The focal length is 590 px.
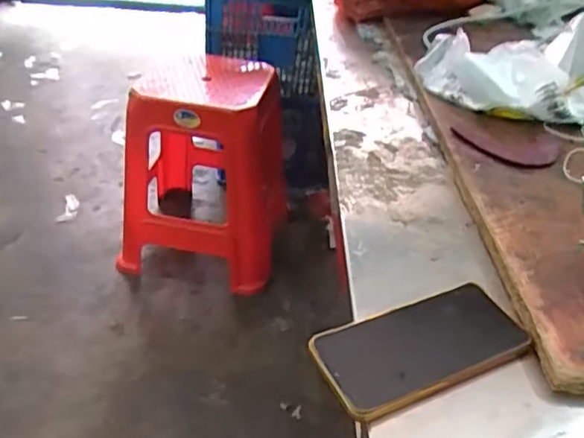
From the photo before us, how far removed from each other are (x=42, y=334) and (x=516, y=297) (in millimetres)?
1197

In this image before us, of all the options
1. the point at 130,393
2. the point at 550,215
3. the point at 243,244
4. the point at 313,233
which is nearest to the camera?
the point at 550,215

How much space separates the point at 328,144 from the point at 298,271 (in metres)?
0.857

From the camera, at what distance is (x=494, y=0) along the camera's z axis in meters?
1.075

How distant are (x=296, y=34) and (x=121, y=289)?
2.681ft

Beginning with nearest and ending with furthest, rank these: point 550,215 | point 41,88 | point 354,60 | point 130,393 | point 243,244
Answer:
point 550,215, point 354,60, point 130,393, point 243,244, point 41,88

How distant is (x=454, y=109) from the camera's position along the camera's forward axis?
756 millimetres

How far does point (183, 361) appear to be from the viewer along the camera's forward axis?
4.421 feet

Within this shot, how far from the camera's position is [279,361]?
1.329 metres

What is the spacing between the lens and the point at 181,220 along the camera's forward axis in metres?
1.474

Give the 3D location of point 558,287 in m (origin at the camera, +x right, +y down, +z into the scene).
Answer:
(0.219, 0.057, 0.484)

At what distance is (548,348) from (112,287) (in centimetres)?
128.7

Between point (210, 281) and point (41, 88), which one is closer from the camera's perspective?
point (210, 281)

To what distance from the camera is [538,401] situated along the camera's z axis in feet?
1.365

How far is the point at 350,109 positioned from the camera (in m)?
0.771

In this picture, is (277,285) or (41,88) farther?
(41,88)

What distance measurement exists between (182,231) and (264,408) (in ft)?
1.609

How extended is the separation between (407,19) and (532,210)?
0.572m

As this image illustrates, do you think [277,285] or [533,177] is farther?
[277,285]

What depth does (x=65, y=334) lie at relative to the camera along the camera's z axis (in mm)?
1387

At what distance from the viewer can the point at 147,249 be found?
1.517m

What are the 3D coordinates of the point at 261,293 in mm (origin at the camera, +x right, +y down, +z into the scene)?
(-79, 192, 1510)

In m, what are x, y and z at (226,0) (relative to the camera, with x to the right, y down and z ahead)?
(-0.162, -0.544, 1.462)
